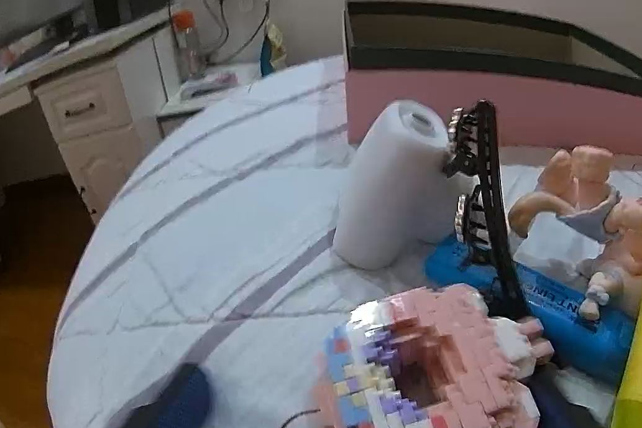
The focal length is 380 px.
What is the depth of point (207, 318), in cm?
12.4
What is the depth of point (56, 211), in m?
1.37
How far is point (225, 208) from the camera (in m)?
0.17
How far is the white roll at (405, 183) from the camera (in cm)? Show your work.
Real span ≈ 6.4 cm
Endpoints: (374, 269), (432, 111)
Apparent span = √((432 − 374)² + (269 − 111)²) = 168 px
Depth = focal length × real span ÷ apparent span = 380 × 6.4 ÷ 168 = 14.5 cm
